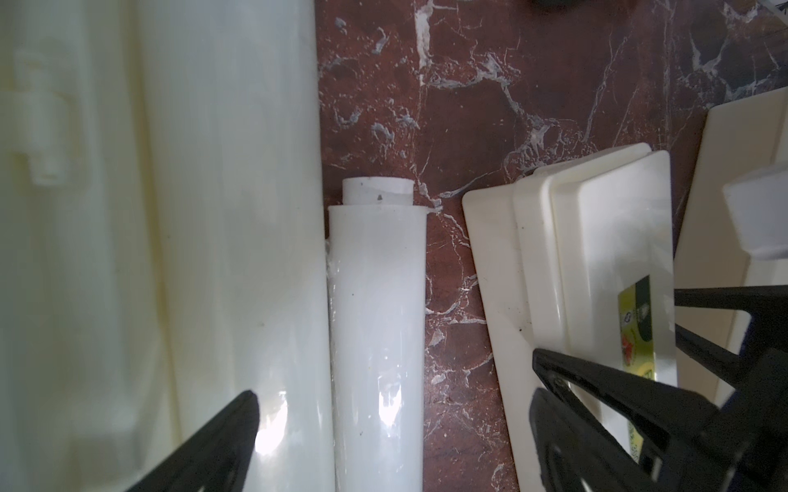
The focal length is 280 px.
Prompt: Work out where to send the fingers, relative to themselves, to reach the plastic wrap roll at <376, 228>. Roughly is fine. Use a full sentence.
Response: From the current fingertip position, the plastic wrap roll at <376, 228> is reached by moving 8 millimeters to the left, 34 millimeters up and 63 millimeters forward.

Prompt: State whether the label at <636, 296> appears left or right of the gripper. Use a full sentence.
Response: From the hand's current position, the label at <636, 296> is to the right.

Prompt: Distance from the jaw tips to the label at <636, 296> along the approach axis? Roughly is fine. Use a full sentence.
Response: The forward distance from the fingertips along the approach axis to the label at <636, 296> is 61 millimeters.

